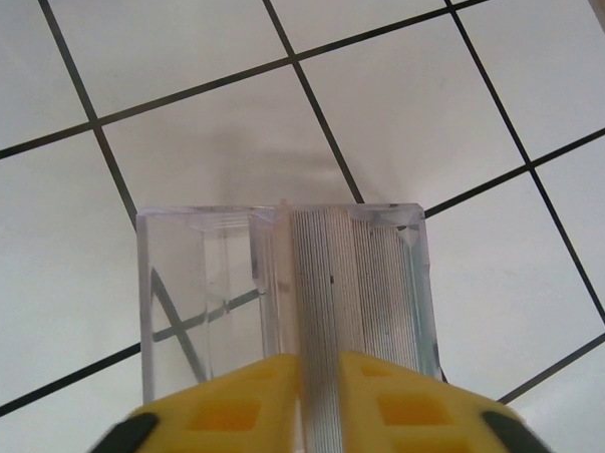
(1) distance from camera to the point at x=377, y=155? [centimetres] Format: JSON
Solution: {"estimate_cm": 20.2}
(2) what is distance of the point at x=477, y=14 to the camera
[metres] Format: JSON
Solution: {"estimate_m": 0.226}
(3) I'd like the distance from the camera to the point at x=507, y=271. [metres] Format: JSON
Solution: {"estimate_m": 0.205}
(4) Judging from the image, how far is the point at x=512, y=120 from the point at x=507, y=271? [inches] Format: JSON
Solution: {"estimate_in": 3.3}
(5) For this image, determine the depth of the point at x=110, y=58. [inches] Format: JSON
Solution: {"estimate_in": 7.3}
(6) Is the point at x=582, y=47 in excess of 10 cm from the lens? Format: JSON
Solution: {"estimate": true}
